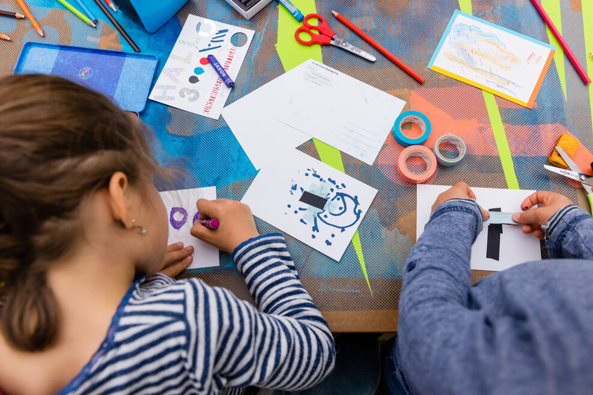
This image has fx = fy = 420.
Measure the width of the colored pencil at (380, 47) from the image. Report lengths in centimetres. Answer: 0.8 cm
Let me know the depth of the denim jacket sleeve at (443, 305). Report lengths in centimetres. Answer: 44.2 cm
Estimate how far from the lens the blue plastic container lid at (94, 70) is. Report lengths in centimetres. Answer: 62.7 cm
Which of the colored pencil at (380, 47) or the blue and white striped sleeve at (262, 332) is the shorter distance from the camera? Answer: the blue and white striped sleeve
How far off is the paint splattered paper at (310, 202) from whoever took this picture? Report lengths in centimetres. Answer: 57.4 cm
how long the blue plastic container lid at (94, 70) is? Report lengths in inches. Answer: 7.8 in
